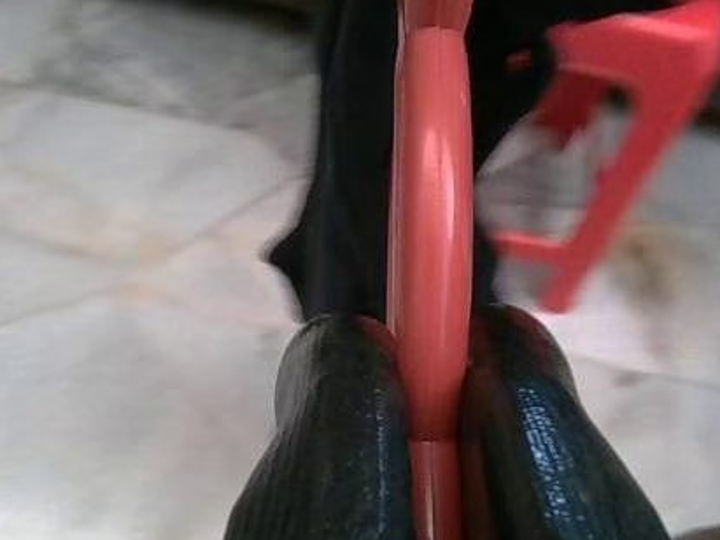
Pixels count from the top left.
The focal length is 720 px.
distance from camera to pixel (41, 386): 81.5 cm
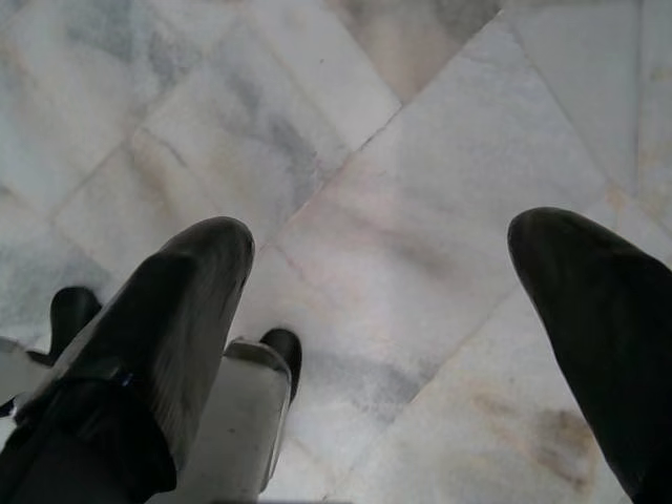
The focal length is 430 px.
distance from camera to pixel (568, 459): 63.5 cm
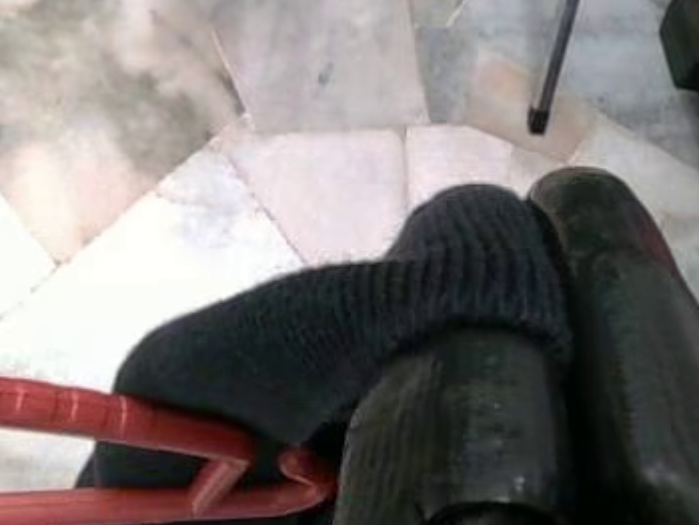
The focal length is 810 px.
distance from camera to pixel (289, 375): 9.4 cm
